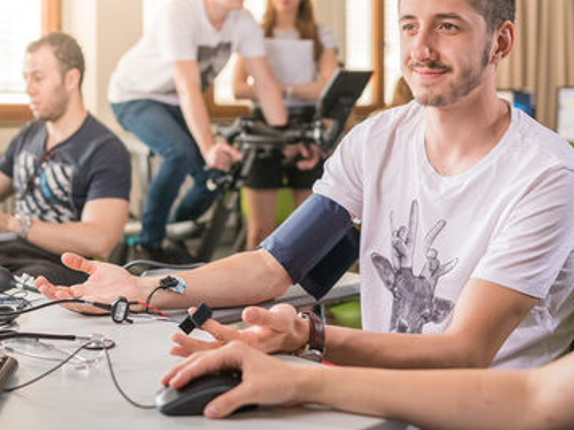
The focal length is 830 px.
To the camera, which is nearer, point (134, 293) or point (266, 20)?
point (134, 293)

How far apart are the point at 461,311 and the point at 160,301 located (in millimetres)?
463

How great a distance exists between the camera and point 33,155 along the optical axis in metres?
2.58

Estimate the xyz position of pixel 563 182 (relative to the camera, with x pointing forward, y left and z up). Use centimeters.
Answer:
(131, -40, 5)

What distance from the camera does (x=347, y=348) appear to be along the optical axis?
1182mm

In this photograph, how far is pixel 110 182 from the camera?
242 cm

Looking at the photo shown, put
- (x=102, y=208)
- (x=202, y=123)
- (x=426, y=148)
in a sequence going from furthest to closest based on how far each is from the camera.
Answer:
(x=202, y=123) → (x=102, y=208) → (x=426, y=148)

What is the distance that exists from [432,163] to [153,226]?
7.61ft

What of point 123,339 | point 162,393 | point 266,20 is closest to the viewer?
point 162,393

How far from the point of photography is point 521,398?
3.03 feet

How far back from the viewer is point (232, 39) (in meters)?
3.74

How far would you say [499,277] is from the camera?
1239 millimetres

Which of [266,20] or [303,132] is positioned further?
[266,20]

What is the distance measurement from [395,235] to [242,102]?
5000 mm

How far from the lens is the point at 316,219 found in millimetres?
1542

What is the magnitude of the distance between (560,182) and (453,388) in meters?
0.50

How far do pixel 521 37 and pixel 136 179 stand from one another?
4.30 metres

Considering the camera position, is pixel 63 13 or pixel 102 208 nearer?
pixel 102 208

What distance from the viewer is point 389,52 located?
7.51 metres

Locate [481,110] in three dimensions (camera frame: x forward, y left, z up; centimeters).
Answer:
(146, -32, 18)

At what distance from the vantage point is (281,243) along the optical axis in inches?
59.9

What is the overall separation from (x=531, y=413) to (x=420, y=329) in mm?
517

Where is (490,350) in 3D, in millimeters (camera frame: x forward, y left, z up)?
(1221, -276, -184)
